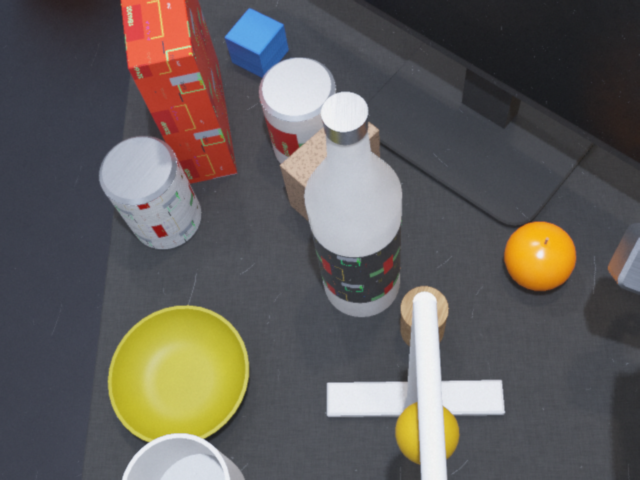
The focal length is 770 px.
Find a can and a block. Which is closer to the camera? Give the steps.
Can: at (151, 191), depth ≈ 71.0 cm
Block: at (257, 43), depth ≈ 84.8 cm
Depths: 71.0 < 84.8
Closer: can
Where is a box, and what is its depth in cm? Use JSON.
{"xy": [180, 83], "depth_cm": 68.2}
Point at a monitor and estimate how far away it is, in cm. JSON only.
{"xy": [503, 64], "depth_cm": 71.9}
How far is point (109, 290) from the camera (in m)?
0.794
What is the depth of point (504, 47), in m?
0.699
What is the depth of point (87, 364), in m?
1.625
